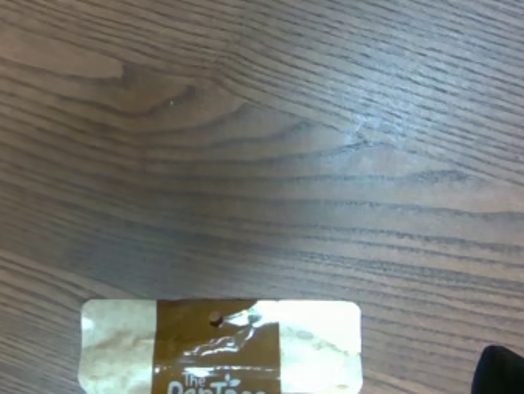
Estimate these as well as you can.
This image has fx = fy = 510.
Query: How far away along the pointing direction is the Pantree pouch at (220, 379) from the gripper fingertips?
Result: The Pantree pouch at (220, 379) is 12.9 cm ahead.
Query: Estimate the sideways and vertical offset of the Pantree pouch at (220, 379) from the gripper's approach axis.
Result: It's 1.3 cm right and 13.5 cm down in the gripper's frame.
